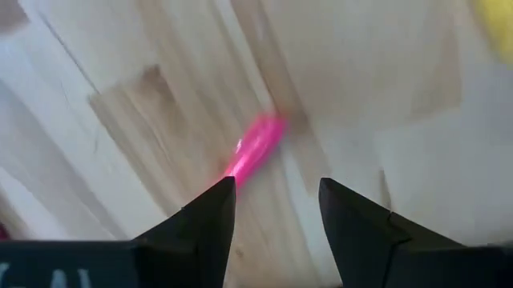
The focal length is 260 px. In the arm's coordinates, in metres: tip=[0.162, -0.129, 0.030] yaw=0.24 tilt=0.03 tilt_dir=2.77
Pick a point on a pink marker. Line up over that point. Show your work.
Pink marker: at (255, 148)
Spot straight below the gripper: (278, 160)
Gap right in the picture ≈ -0.013 m
Gap up in the picture ≈ 0.007 m
Picture right, in the arm's axes = (cos(yaw), sin(yaw)) = (cos(0.24), sin(0.24)) = (0.971, 0.238)
Picture up, in the arm's axes = (-sin(yaw), cos(yaw)) = (-0.238, 0.971)
Move = gap right * picture right + gap up * picture up = -0.013 * (0.971, 0.238) + 0.007 * (-0.238, 0.971) = (-0.014, 0.004) m
Target = tip + move = (0.162, -0.129) + (-0.014, 0.004) = (0.148, -0.125) m
Length of the move = sqrt((-0.014)^2 + 0.004^2) = 0.015 m
Lined up to begin with (within 0.02 m)? 0.015 < 0.02, so yes
